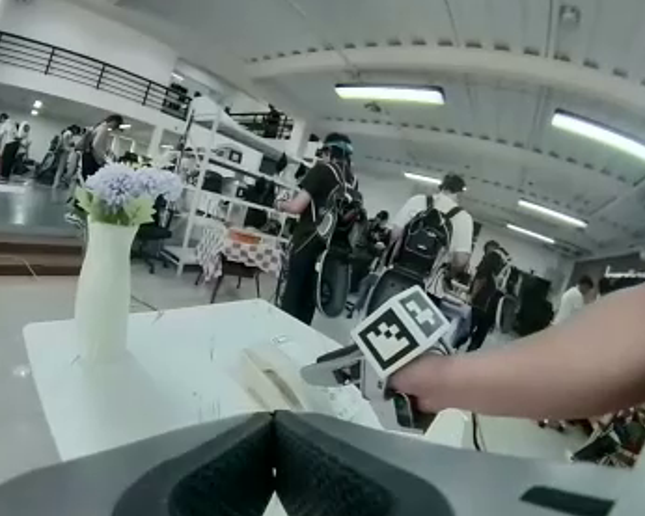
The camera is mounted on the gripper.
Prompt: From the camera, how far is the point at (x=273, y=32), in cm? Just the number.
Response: 256.2

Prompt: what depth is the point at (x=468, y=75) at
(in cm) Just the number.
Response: 241.6

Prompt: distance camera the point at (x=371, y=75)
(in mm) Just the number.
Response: 2894

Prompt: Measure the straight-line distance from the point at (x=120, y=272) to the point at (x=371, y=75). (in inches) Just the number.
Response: 132.6

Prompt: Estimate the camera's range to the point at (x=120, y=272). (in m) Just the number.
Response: 0.375

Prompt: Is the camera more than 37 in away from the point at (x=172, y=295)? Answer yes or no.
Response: Yes.

